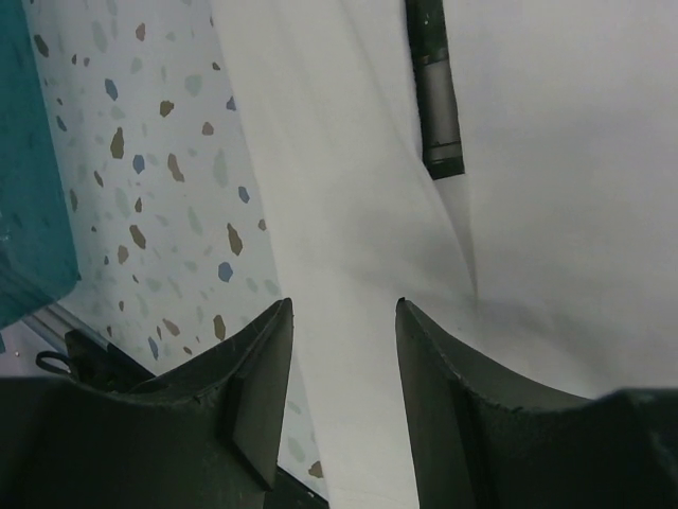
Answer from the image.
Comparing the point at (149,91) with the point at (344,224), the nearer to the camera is the point at (344,224).
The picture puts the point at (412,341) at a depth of 11.6 cm.
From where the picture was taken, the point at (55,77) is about 31.3 cm away.
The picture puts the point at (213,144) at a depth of 23.6 cm.
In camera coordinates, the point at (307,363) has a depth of 24.3 cm.
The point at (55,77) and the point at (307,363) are 29.0 cm apart.
